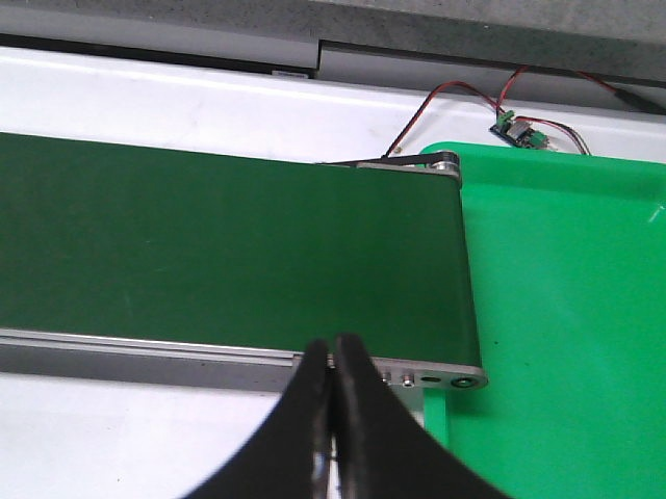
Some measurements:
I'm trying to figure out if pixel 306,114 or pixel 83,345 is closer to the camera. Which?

pixel 83,345

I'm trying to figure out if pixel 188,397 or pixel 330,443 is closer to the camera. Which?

pixel 330,443

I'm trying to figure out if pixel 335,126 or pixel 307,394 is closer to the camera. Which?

pixel 307,394

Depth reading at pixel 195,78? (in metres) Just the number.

0.516

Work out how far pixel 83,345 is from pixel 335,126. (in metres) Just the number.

0.304

